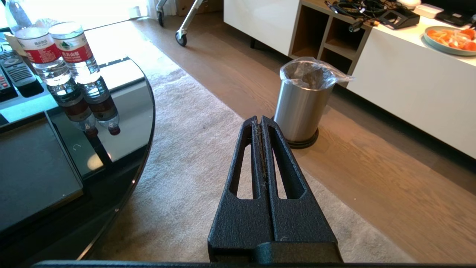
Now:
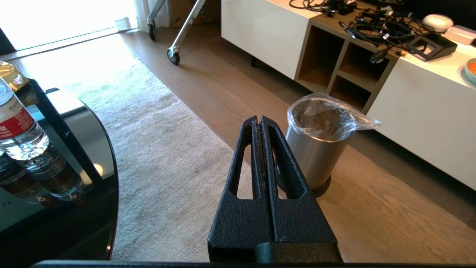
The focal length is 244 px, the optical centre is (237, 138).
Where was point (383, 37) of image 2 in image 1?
[360, 11]
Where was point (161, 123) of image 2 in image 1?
[172, 92]
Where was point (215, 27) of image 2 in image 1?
[217, 15]
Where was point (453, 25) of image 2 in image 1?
[421, 3]
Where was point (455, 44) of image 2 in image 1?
[418, 16]
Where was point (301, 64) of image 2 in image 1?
[293, 40]
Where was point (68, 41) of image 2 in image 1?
[87, 26]
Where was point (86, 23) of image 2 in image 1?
[100, 11]
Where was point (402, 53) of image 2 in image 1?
[375, 23]
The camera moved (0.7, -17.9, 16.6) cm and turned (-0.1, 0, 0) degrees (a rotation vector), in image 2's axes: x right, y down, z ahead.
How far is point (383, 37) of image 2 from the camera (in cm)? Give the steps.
Same point in image 1: (360, 11)
Lens distortion: small
Corrected for the turn = (360, 11) rotated by (0.1, 0, 0) degrees = (360, 10)
Shift in y = 10 − 37 = -27 px
Pixels from centre = 10 − 138 = -128 px
Depth = (focal length × move down − pixels from centre × move ahead) / shift = (244 × (-17.9) − (-128) × 16.6) / (-27) = (-4367.6 − (-2124.8)) / (-27) = -2242.8 / (-27) = 83.1 cm
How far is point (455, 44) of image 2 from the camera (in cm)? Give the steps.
Same point in image 1: (418, 16)
Lens distortion: small
Corrected for the turn = (418, 16) rotated by (0.1, 0, 0) degrees = (418, 15)
Shift in x = 418 − 455 = -37 px
Pixels from centre = 418 − 237 = 181 px
Depth = (focal length × move right − pixels from centre × move ahead) / shift = (244 × 0.7 − 181 × 16.6) / (-37) = (170.8 − 3004.6) / (-37) = -2833.8 / (-37) = 76.6 cm
